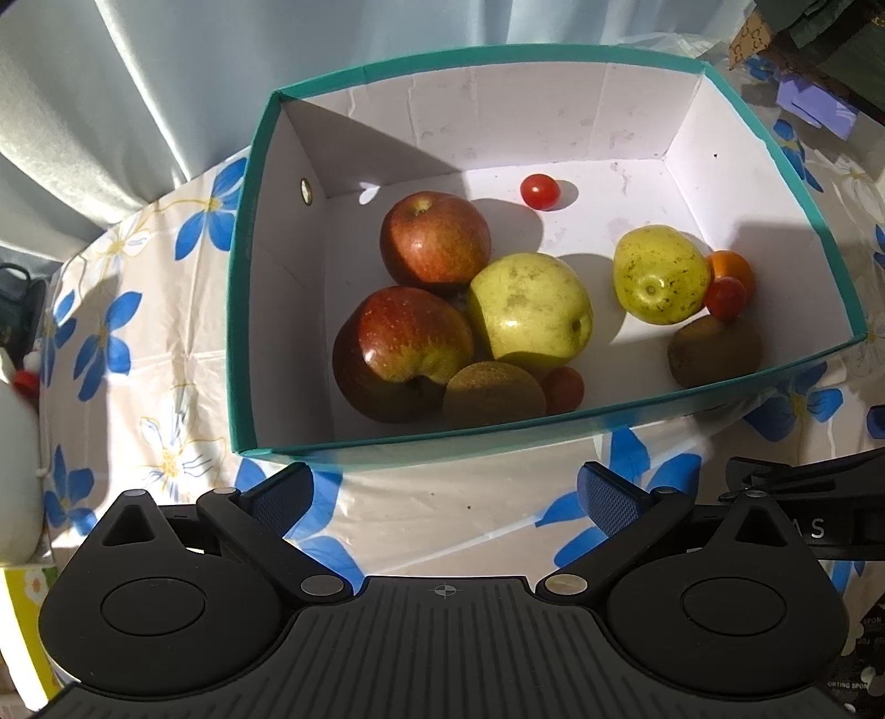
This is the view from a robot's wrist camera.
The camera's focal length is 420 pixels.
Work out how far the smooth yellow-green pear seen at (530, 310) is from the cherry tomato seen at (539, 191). 112 millimetres
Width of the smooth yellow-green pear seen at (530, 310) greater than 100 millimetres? no
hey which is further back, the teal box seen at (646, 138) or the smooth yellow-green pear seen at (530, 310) the teal box
